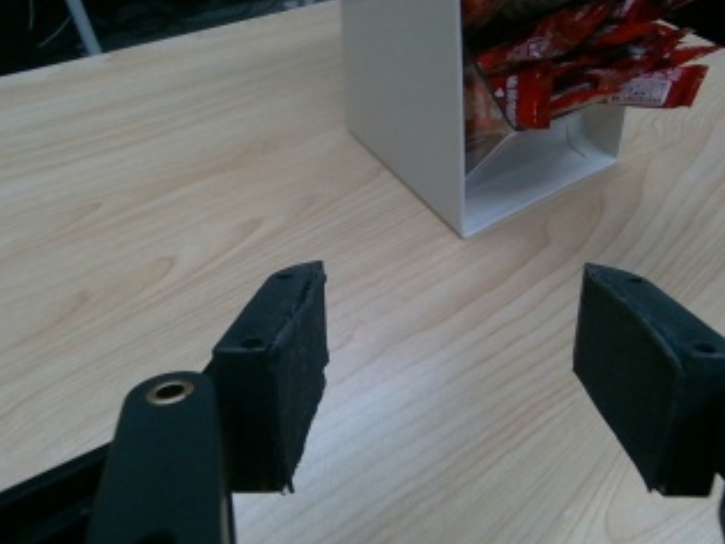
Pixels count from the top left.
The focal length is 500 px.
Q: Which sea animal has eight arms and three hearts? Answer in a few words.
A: An octopus
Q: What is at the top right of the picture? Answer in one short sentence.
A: It is an open white box with shiny red packets in it.
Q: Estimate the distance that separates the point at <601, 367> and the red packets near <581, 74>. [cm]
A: About 16.7 cm.
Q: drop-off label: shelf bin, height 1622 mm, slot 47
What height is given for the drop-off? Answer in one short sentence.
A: The drop-off height is 1622 mm.
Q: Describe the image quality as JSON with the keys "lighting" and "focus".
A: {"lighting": "somewhat dim indoor light with a soft glare on the surface", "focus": "slightly soft"}
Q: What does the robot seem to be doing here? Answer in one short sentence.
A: The open gripper is held over a table near a box of packets, perhaps getting ready to pick one up.
